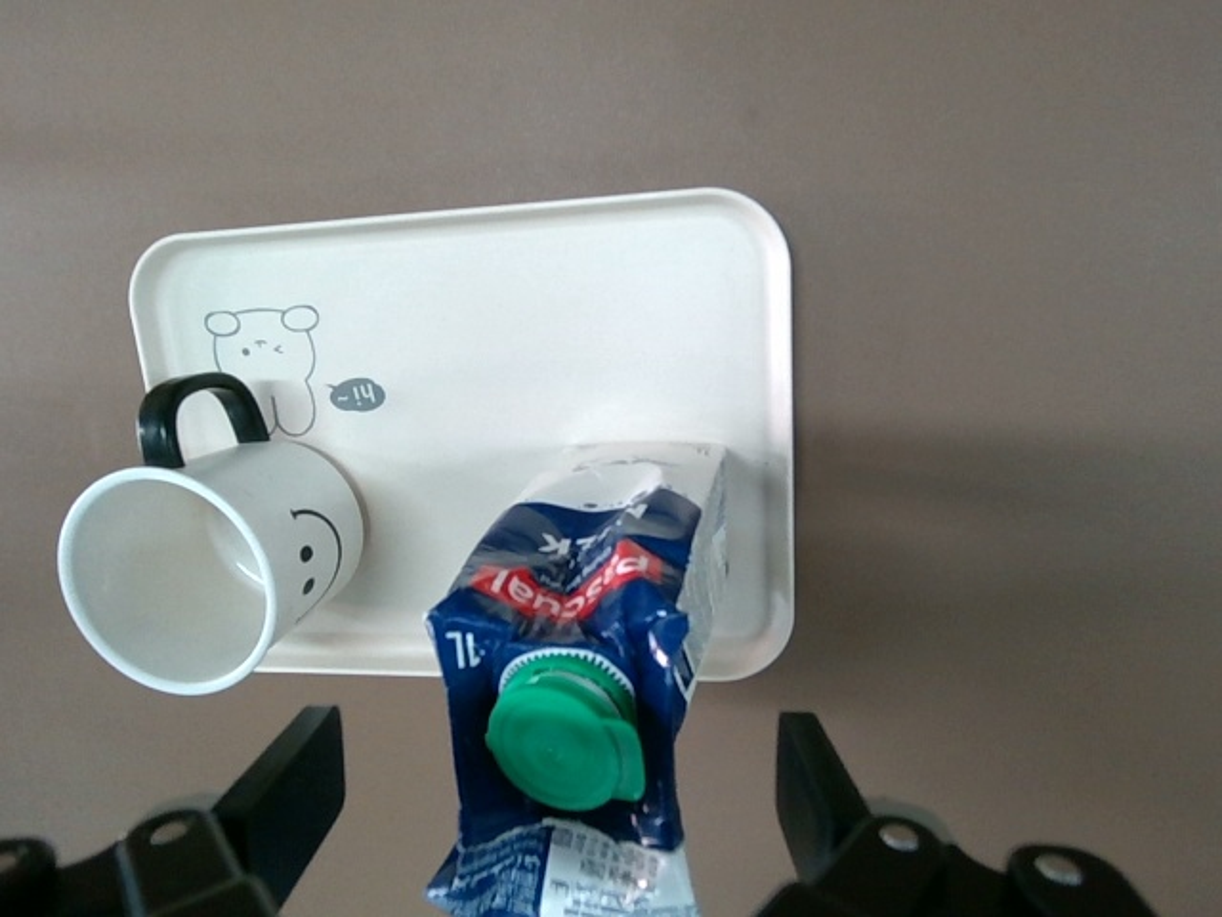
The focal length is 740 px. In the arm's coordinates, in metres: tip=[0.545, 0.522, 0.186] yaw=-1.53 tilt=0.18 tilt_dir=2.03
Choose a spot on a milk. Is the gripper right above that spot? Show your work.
Milk: pixel (594, 572)
Going straight down, the gripper lands at: (567, 730)
Gap right in the picture: about 0.002 m
Gap up in the picture: about 0.028 m
Picture right, in the arm's axes = (cos(yaw), sin(yaw)) = (cos(-1.53), sin(-1.53)) = (0.041, -0.999)
Picture up, in the arm's axes = (-sin(yaw), cos(yaw)) = (0.999, 0.041)
Move = gap right * picture right + gap up * picture up = 0.002 * (0.041, -0.999) + 0.028 * (0.999, 0.041) = (0.028, -0.001) m
Target = tip + move = (0.545, 0.522) + (0.028, -0.001) = (0.573, 0.521) m
Length of the move = sqrt(0.028^2 + (-0.001)^2) = 0.028 m
Lined up (within 0.02 m)? 0.028 >= 0.02, so no
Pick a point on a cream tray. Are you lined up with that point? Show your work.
Cream tray: pixel (573, 323)
Going straight down, the gripper lands at: (567, 730)
Gap right in the picture: about -0.034 m
Gap up in the picture: about 0.088 m
Picture right, in the arm's axes = (cos(yaw), sin(yaw)) = (cos(-1.53), sin(-1.53)) = (0.041, -0.999)
Picture up, in the arm's axes = (-sin(yaw), cos(yaw)) = (0.999, 0.041)
Move = gap right * picture right + gap up * picture up = -0.034 * (0.041, -0.999) + 0.088 * (0.999, 0.041) = (0.087, 0.038) m
Target = tip + move = (0.545, 0.522) + (0.087, 0.038) = (0.632, 0.560) m
Length of the move = sqrt(0.087^2 + 0.038^2) = 0.095 m
Lined up (within 0.02 m)? 0.095 >= 0.02, so no
